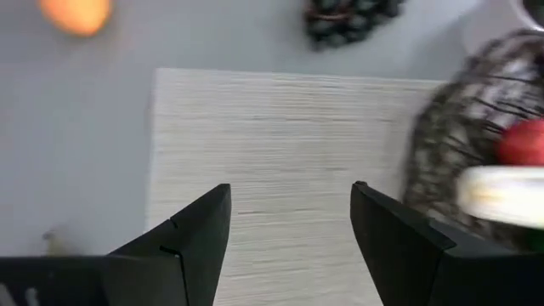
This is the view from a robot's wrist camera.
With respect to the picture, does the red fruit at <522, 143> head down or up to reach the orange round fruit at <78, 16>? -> Up
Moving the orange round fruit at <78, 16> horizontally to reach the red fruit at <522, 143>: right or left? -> Right
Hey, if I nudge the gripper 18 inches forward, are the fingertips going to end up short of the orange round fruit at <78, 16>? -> No
